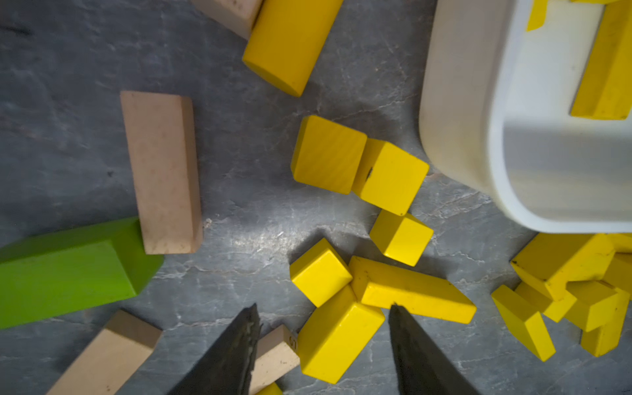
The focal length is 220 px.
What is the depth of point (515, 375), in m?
0.244
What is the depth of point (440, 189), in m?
0.159
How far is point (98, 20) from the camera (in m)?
0.099
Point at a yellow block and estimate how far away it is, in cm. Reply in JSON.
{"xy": [338, 338], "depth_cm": 13.9}
